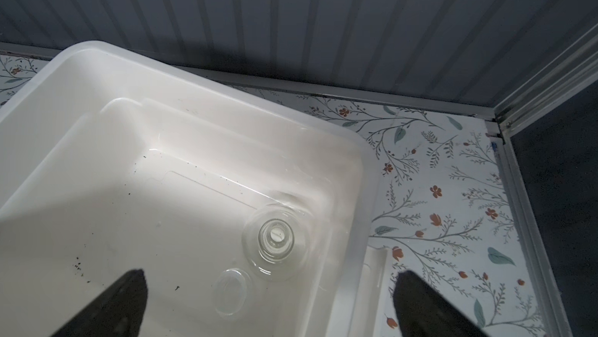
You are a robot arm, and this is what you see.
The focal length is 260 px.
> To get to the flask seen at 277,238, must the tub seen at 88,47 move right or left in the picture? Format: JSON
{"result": "right"}
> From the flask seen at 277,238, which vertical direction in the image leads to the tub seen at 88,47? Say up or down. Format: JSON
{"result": "up"}
